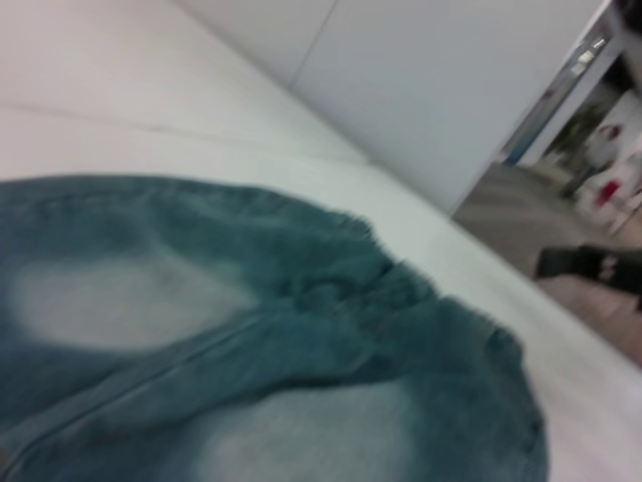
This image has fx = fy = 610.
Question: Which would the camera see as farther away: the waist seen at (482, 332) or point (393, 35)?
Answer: point (393, 35)

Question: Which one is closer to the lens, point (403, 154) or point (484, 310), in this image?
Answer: point (484, 310)

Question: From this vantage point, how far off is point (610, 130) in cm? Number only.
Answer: 478.2

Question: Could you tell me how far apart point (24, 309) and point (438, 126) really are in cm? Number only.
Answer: 80.1

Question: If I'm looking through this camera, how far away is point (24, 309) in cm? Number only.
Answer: 29.8

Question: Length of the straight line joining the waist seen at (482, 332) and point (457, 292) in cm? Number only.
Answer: 15.2

